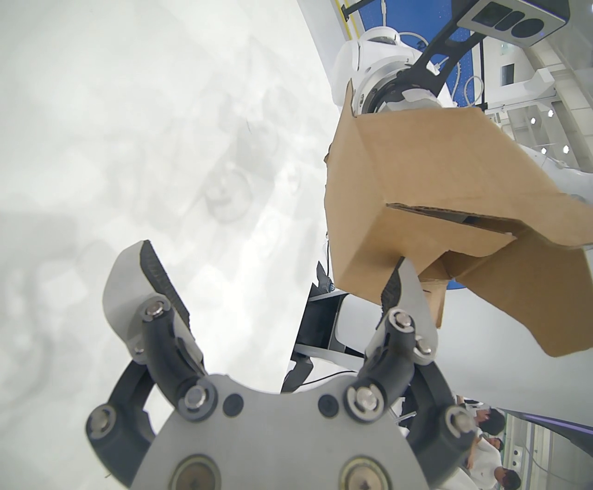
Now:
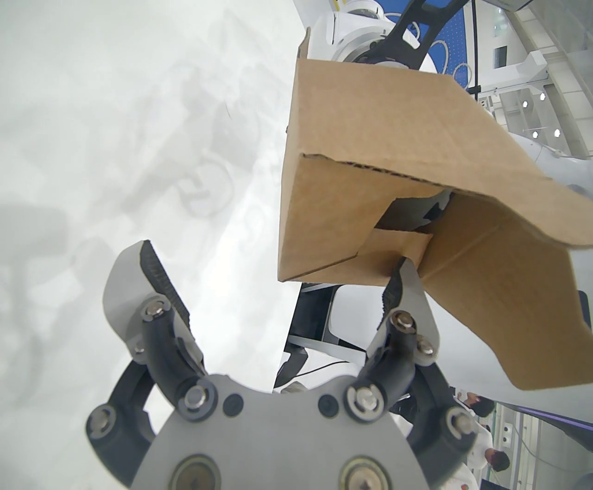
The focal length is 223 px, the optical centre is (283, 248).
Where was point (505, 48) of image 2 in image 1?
[512, 66]
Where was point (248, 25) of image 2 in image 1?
[269, 49]
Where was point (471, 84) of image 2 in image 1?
[478, 101]
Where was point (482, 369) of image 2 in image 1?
[488, 378]
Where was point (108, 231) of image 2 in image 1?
[145, 230]
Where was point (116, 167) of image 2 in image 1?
[154, 174]
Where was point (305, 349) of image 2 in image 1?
[311, 359]
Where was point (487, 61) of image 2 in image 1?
[494, 79]
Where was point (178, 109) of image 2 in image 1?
[207, 124]
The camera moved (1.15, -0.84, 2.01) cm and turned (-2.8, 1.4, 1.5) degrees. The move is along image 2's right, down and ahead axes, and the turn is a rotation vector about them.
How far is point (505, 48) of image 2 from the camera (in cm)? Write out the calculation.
In image 1: (512, 66)
Lens distortion: too large to triangulate
Depth ≈ 347.1 cm
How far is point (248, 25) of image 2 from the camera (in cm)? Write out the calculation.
In image 1: (269, 49)
Lens distortion: too large to triangulate
Depth ≈ 31.3 cm
